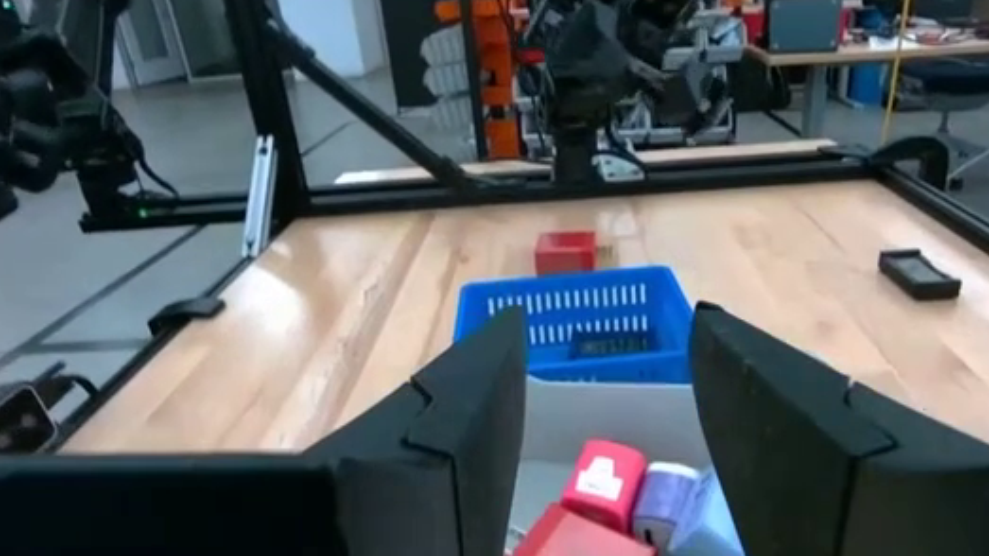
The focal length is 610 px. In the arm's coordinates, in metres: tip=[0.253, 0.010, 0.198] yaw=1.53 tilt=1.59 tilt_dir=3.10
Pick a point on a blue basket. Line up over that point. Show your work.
Blue basket: pixel (606, 314)
Going straight down, the gripper lands: below the image
Offset right in the image: about 0.016 m
Offset up in the image: about 0.299 m
Image right, in the arm's axes = (cos(yaw), sin(yaw)) = (cos(1.53), sin(1.53)) = (0.041, 0.999)
Image up, in the arm's axes = (-sin(yaw), cos(yaw)) = (-0.999, 0.041)
Move = offset right * image right + offset up * image up = 0.016 * (0.041, 0.999) + 0.299 * (-0.999, 0.041) = (-0.298, 0.028) m
Target = tip + move = (0.253, 0.010) + (-0.298, 0.028) = (-0.045, 0.038) m
Distance to move = sqrt((-0.298)^2 + 0.028^2) = 0.299 m
Lined up before moving (within 0.02 m)? 0.299 >= 0.02, so no
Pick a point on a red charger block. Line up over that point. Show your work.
Red charger block: pixel (609, 468)
Going straight down, the gripper lands: below the image
Offset right in the image: about 0.005 m
Offset up in the image: about 0.145 m
Image right, in the arm's axes = (cos(yaw), sin(yaw)) = (cos(1.53), sin(1.53)) = (0.041, 0.999)
Image up, in the arm's axes = (-sin(yaw), cos(yaw)) = (-0.999, 0.041)
Move = offset right * image right + offset up * image up = 0.005 * (0.041, 0.999) + 0.145 * (-0.999, 0.041) = (-0.145, 0.011) m
Target = tip + move = (0.253, 0.010) + (-0.145, 0.011) = (0.108, 0.021) m
Distance to move = sqrt((-0.145)^2 + 0.011^2) = 0.145 m
Lined up before moving (within 0.02 m)? 0.145 >= 0.02, so no
